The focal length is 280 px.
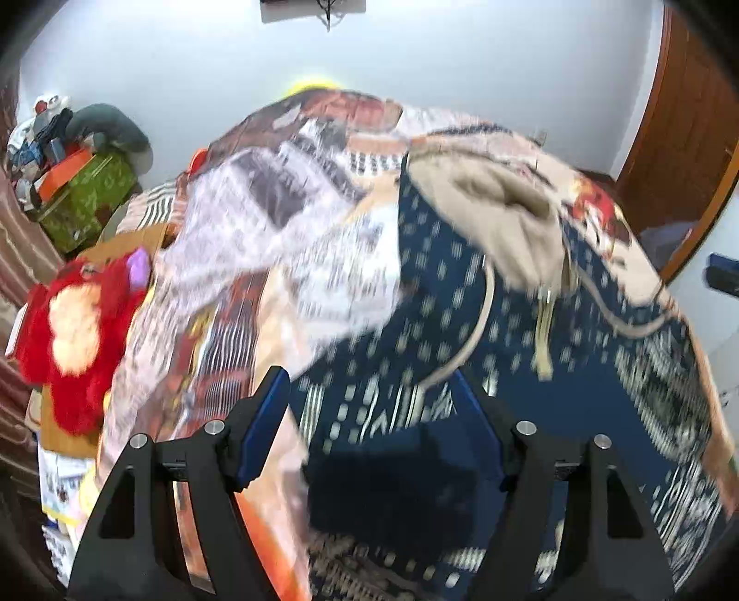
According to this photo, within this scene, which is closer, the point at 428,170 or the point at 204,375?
the point at 204,375

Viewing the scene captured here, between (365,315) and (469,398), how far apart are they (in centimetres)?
17.6

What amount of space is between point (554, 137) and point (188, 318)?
192.8cm

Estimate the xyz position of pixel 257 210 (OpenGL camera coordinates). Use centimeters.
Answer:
(-16.0, 12.3, -36.7)

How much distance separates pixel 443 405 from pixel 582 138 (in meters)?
2.006

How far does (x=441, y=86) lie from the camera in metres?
1.023

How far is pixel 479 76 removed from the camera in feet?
3.189

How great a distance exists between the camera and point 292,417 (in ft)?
0.795

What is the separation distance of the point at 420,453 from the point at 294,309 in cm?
17.3

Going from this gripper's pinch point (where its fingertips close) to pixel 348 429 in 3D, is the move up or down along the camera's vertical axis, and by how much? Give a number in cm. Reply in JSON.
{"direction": "down", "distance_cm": 7.9}

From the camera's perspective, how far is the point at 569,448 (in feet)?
0.192

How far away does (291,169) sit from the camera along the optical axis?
0.391 meters

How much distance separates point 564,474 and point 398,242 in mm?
248

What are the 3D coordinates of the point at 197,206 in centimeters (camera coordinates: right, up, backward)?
(-27.2, 14.3, -37.2)

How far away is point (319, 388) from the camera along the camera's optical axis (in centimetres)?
25.0

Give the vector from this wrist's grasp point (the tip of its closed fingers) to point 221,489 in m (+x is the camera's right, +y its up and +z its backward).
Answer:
(-0.035, -0.011, 0.082)

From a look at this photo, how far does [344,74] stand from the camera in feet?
3.062

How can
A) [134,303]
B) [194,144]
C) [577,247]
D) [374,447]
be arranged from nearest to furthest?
1. [374,447]
2. [577,247]
3. [134,303]
4. [194,144]

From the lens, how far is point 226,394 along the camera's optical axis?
0.230 metres

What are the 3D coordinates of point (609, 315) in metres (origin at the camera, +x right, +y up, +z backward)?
(0.253, -0.019, -0.220)

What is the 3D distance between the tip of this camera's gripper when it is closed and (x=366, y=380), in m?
0.123

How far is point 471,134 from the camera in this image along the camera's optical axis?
452 millimetres

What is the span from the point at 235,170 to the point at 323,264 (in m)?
0.265

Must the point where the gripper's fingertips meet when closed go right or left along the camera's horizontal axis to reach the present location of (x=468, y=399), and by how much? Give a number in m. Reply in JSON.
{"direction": "right", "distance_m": 0.035}

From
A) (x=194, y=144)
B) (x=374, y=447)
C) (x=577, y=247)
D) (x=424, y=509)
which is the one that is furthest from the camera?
(x=194, y=144)

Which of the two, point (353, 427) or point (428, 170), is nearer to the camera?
point (353, 427)

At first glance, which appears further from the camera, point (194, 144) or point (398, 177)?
point (194, 144)
